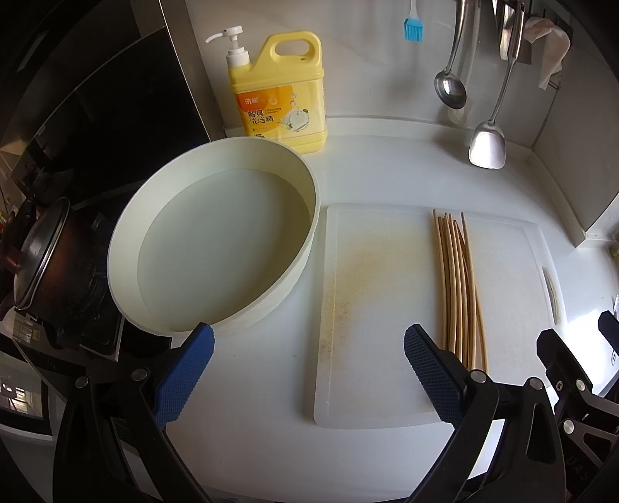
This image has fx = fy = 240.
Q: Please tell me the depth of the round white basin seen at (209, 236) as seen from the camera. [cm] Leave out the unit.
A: 29.3
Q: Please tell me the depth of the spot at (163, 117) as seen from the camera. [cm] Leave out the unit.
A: 29.4
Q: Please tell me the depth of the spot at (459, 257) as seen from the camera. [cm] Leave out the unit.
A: 25.4
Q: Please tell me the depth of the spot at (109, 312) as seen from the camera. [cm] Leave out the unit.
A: 25.9
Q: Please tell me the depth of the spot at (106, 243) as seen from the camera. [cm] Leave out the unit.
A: 29.0
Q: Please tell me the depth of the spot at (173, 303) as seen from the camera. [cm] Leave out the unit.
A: 25.1
